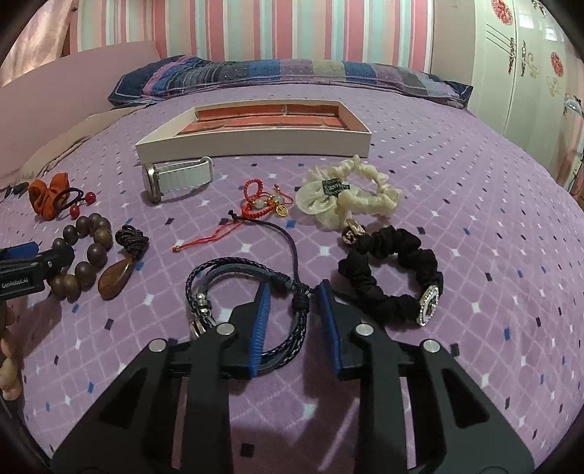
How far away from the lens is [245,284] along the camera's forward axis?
0.129m

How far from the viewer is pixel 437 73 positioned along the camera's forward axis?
111.0 cm

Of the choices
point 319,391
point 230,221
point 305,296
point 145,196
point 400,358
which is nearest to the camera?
point 400,358

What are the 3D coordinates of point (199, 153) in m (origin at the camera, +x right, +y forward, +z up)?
(-0.121, 0.268, 0.103)

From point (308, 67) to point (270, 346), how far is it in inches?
46.82

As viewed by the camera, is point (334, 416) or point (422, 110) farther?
point (422, 110)

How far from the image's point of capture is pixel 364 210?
15.0 cm

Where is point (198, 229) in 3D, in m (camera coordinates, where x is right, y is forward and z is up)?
(-0.073, 0.166, 0.002)

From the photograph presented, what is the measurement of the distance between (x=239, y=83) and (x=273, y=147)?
3.137 feet

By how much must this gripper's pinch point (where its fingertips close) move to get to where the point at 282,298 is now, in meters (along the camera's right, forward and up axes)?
(-0.006, -0.007, 0.000)

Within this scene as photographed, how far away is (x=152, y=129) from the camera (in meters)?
0.459

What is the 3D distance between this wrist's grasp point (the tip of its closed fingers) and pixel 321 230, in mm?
54

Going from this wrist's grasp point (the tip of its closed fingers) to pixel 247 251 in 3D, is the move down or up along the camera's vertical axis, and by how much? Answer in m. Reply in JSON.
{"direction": "up", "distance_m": 0.023}

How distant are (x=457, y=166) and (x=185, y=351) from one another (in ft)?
1.297

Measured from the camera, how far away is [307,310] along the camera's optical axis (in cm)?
11.1

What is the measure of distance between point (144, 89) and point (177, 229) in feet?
4.674

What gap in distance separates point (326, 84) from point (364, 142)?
914 mm

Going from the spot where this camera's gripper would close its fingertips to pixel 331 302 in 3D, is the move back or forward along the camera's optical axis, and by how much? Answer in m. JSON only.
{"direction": "back", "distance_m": 0.034}

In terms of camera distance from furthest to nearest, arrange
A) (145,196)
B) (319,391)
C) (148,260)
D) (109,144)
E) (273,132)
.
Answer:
(109,144)
(273,132)
(145,196)
(148,260)
(319,391)

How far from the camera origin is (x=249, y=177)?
225 millimetres

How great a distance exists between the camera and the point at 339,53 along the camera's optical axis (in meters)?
1.264

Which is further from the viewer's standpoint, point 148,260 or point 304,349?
point 148,260

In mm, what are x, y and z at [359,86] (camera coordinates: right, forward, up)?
(338, 917, 721)

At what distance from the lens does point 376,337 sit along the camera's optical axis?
0.070m

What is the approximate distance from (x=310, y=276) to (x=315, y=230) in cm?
4.1

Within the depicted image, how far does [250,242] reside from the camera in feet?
0.507

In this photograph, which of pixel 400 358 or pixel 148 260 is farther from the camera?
pixel 148 260
